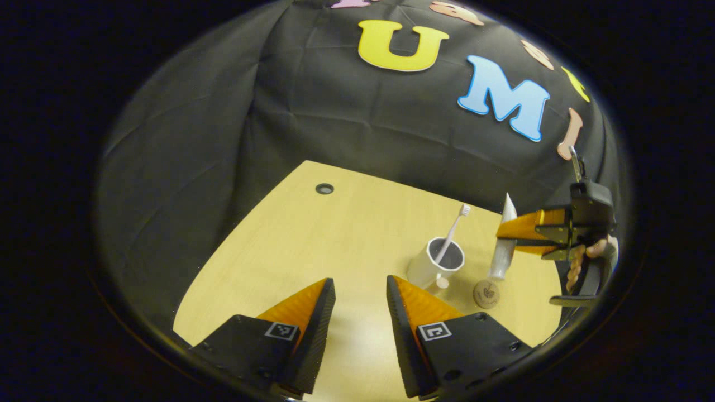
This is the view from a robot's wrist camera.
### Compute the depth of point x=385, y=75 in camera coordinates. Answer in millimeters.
487 millimeters

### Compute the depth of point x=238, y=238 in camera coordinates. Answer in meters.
0.362 meters

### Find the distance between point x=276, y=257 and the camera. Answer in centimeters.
34.7 centimeters

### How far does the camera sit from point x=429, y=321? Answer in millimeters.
76 millimeters

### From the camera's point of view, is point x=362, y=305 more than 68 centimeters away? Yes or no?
no

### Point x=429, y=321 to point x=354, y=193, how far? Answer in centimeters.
52.1 centimeters

